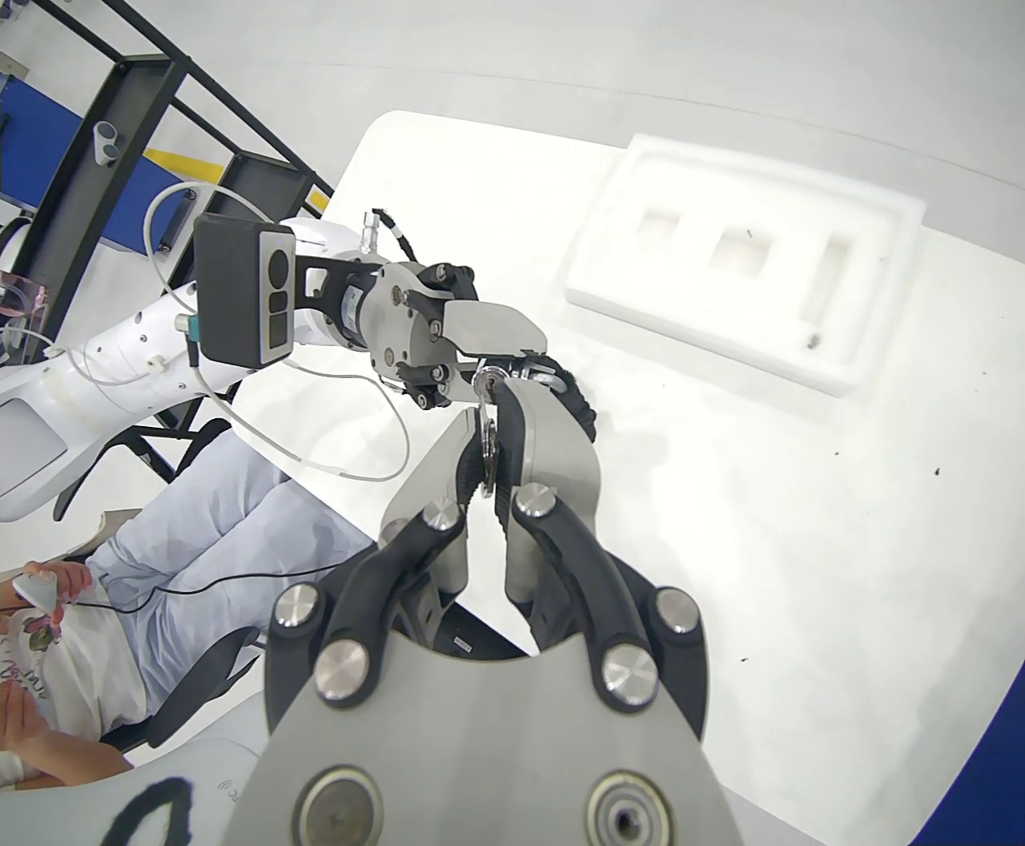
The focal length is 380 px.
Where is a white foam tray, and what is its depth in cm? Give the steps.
Position in the image: (773, 265)
Edge pixels: (711, 349), (777, 161)
Span in the image = √((777 - 711)² + (349 - 161)²) = 199 px
Actual span ≈ 20.7 cm
Distance from the camera = focal length · actual span / span in the image = 380 · 20.7 / 199 = 39.5 cm
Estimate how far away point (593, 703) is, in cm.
5.4
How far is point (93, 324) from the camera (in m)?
1.924
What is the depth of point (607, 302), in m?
0.420
